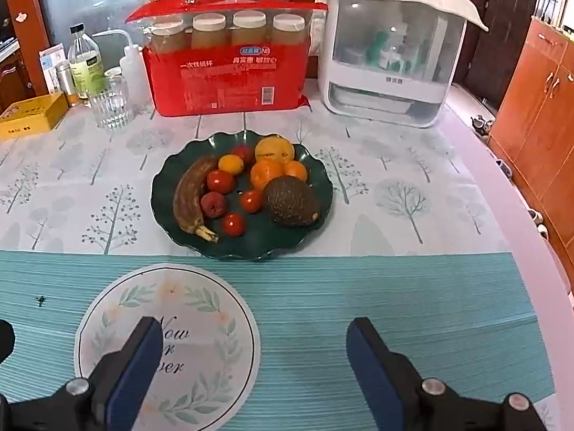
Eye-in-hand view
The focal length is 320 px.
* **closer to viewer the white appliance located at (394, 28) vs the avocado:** avocado
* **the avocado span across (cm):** 6.5
